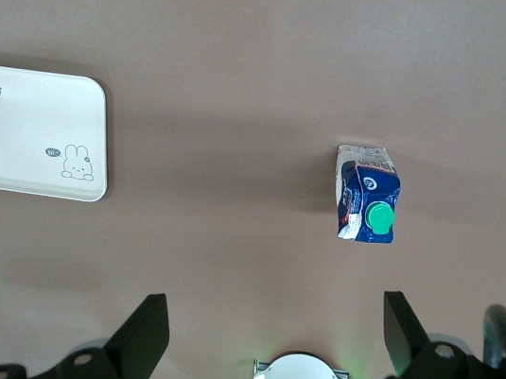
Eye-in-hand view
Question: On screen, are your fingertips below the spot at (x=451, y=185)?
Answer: Yes.

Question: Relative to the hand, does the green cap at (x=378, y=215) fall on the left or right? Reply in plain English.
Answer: Right!

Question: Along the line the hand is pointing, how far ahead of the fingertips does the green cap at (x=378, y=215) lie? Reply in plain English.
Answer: Roughly 24.9 cm.

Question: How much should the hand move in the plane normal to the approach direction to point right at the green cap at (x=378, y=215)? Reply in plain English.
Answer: Go 10.2 cm right and 2.6 cm down.

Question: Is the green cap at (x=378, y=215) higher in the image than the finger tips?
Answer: Yes.

